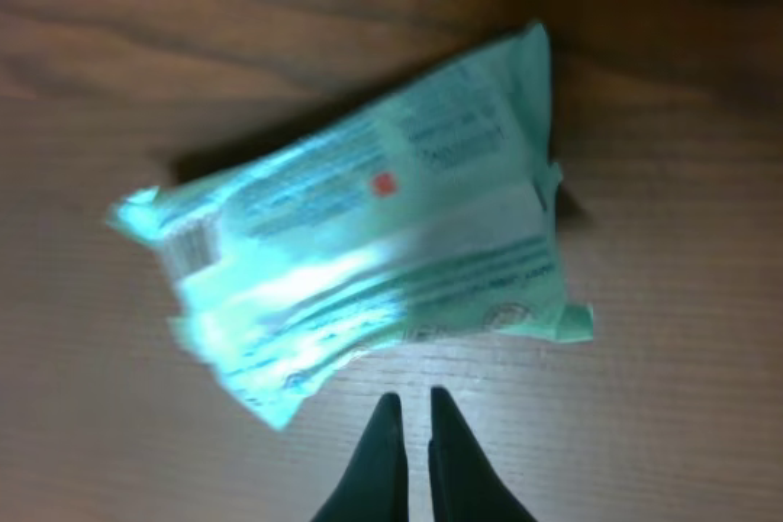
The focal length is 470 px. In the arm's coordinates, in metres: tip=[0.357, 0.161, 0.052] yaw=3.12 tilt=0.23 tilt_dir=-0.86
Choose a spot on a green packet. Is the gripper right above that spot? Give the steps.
Green packet: at (364, 276)
Spot straight below the gripper: (432, 318)
Offset right in the image: about -0.014 m
Offset up in the image: about 0.024 m
Image right, in the arm's axes = (cos(yaw), sin(yaw)) = (cos(3.12), sin(3.12)) = (-1.000, 0.022)
Image up, in the arm's axes = (-sin(yaw), cos(yaw)) = (-0.022, -1.000)
Move = offset right * image right + offset up * image up = -0.014 * (-1.000, 0.022) + 0.024 * (-0.022, -1.000) = (0.013, -0.024) m
Target = tip + move = (0.357, 0.161) + (0.013, -0.024) = (0.370, 0.137) m
Length of the move = sqrt(0.013^2 + (-0.024)^2) = 0.027 m
Lined up (within 0.02 m)? 0.027 >= 0.02, so no
